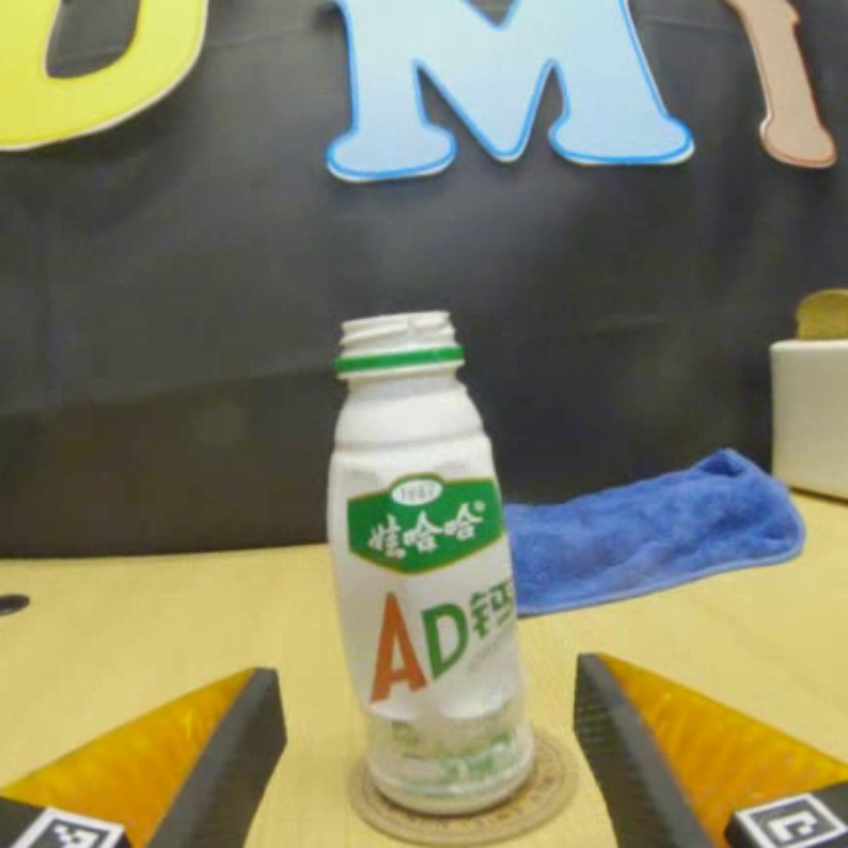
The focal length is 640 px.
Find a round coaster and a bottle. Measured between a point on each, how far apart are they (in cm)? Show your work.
Round coaster: pixel (534, 803), depth ≈ 21.0 cm
Bottle: pixel (420, 553), depth ≈ 18.5 cm
Gap across the image ≈ 14.4 cm
Depth gap = 21.0 − 18.5 = 2.5 cm
Total distance = √(gap across the image² + depth gap²) = √(14.4² + 2.5²) = 14.6 cm
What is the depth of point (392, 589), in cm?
18.7
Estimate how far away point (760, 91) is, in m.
0.602
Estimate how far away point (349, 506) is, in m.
0.190
